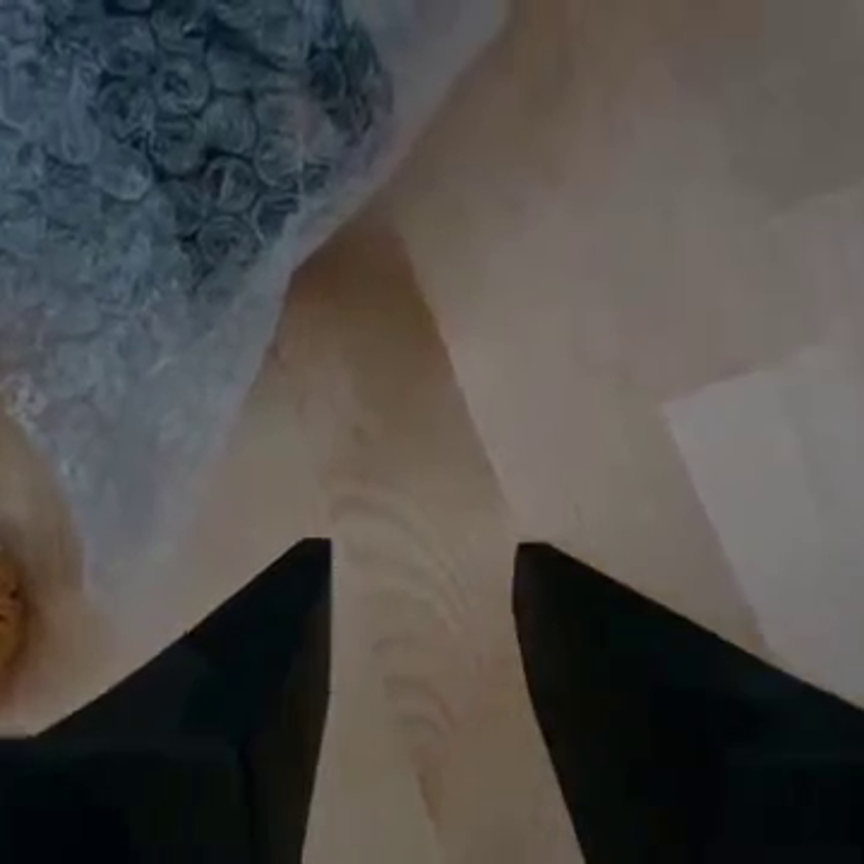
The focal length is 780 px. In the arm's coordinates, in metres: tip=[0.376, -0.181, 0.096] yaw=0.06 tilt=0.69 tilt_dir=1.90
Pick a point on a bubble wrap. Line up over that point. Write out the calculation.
Bubble wrap: at (114, 152)
Where the gripper would land: (466, 623)
Offset right in the image ≈ -0.057 m
Offset up in the image ≈ 0.084 m
Image right, in the arm's axes = (cos(yaw), sin(yaw)) = (cos(0.06), sin(0.06)) = (0.998, 0.060)
Image up, in the arm's axes = (-sin(yaw), cos(yaw)) = (-0.060, 0.998)
Move = offset right * image right + offset up * image up = -0.057 * (0.998, 0.060) + 0.084 * (-0.060, 0.998) = (-0.062, 0.080) m
Goal = tip + move = (0.376, -0.181) + (-0.062, 0.080) = (0.314, -0.101) m
Length of the move = sqrt((-0.062)^2 + 0.080^2) = 0.101 m
Already lined up (within 0.02 m)? 0.101 >= 0.02, so no
